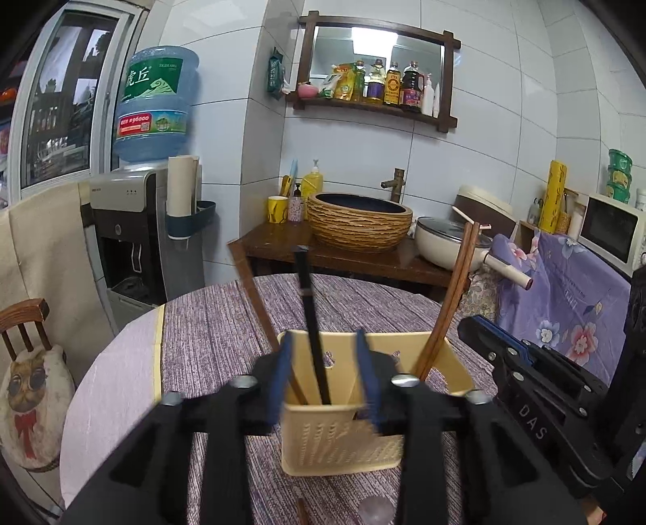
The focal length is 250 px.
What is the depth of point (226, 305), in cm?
45.1
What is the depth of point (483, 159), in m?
0.922
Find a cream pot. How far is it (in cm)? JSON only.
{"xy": [438, 238], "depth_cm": 69.5}
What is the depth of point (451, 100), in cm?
83.1
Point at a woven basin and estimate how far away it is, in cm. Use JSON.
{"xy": [355, 223], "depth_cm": 72.1}
